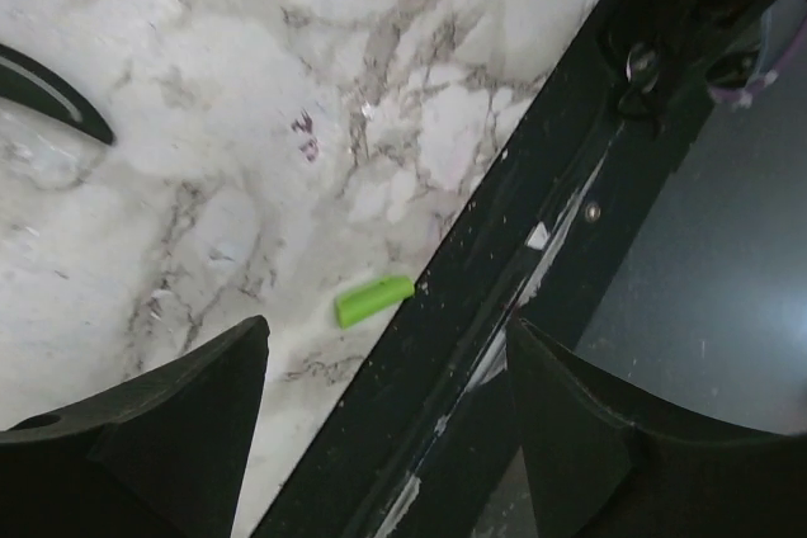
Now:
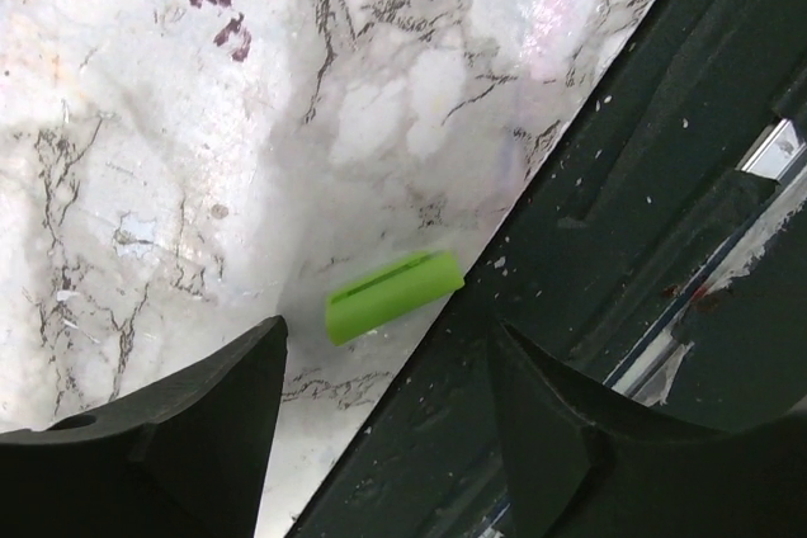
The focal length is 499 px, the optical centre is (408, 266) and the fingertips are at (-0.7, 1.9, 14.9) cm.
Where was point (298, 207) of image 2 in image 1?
[326, 244]
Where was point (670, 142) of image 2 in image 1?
[499, 228]
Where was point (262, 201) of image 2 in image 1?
[306, 239]
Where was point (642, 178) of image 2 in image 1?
[488, 245]
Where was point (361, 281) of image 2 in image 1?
[353, 293]
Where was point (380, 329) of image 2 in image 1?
[360, 323]
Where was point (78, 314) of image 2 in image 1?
[164, 308]
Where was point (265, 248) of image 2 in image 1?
[303, 268]
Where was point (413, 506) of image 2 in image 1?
[362, 467]
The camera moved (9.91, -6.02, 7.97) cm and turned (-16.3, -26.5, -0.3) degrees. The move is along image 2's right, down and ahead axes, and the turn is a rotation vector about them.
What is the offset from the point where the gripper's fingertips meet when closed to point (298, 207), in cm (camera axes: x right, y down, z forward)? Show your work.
In image 1: (326, 244)
Lens distortion: small
Corrected for the turn = (326, 244) rotated by (16.3, 26.5, 0.3) degrees = (566, 90)
Shift in x = 566 - 298 = 268 px
Pixels from centre = 566 - 408 = 158 px
Depth = (focal length * move right - pixels from centre * move ahead) / shift = (499 * 9.91 - 158 * 7.97) / 268 = (4945.09 - 1259.26) / 268 = 3685.83 / 268 = 13.8 cm
Right of the camera = (x - centre x) * depth / focal length = (298 - 408) * 13.8 / 499 = -3.0 cm
Down from the camera = (y - centre y) * depth / focal length = (207 - 266) * 13.8 / 499 = -1.6 cm
From the fingertips = (right, down, depth) - fingertips = (-3.0, -1.6, 13.8) - (-0.7, 1.9, 14.9) = (-2.3, -3.5, -1.1) cm
If I closed now, would that point be between the fingertips? no
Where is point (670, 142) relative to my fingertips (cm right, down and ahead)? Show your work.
In image 1: (499, 228)
Lens distortion: small
Corrected for the turn = (499, 228) rotated by (16.3, 26.5, 0.3) degrees = (804, 48)
Shift in x = 804 - 670 = 134 px
Pixels from centre = 804 - 408 = 396 px
Depth = (focal length * move right - pixels from centre * move ahead) / shift = (499 * 9.91 - 396 * 7.97) / 134 = (4945.09 - 3156.12) / 134 = 1788.97 / 134 = 13.4 cm
Right of the camera = (x - centre x) * depth / focal length = (670 - 408) * 13.4 / 499 = 7.0 cm
Down from the camera = (y - centre y) * depth / focal length = (142 - 266) * 13.4 / 499 = -3.3 cm
From the fingertips = (right, down, depth) - fingertips = (7.0, -3.3, 13.4) - (-0.7, 1.9, 14.9) = (7.7, -5.2, -1.5) cm
If I closed now, would that point be between the fingertips? no
